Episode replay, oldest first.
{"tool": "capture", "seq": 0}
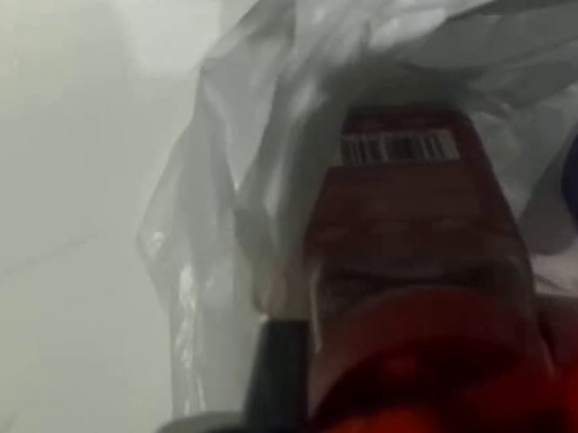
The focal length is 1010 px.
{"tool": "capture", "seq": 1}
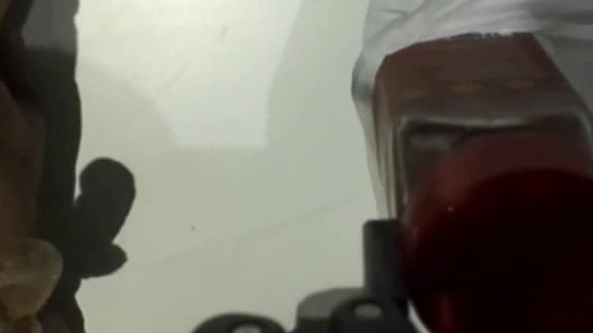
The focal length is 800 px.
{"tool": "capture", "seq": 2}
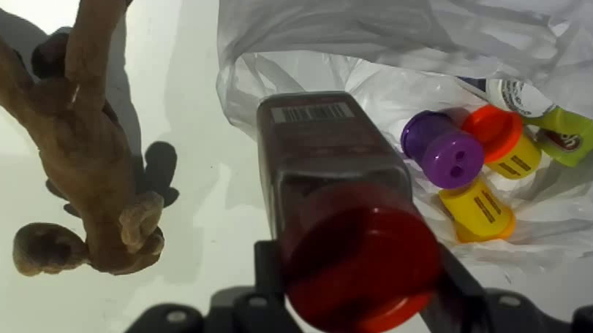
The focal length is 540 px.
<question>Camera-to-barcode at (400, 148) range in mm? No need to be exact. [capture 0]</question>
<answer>225 millimetres</answer>
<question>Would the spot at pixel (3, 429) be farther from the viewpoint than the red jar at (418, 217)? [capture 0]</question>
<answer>yes</answer>
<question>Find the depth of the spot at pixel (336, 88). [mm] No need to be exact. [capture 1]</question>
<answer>336 millimetres</answer>
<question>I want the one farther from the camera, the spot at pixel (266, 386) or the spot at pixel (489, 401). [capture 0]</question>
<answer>the spot at pixel (489, 401)</answer>
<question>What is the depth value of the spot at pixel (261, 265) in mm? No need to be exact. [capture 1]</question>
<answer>370 millimetres</answer>
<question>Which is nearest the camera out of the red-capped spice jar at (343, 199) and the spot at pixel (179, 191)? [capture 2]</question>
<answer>the red-capped spice jar at (343, 199)</answer>
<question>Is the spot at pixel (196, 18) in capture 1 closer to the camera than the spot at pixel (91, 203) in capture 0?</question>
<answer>no</answer>
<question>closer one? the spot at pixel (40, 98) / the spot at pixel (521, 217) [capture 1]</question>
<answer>the spot at pixel (521, 217)</answer>
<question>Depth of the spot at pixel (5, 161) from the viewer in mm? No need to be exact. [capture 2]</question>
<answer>393 millimetres</answer>
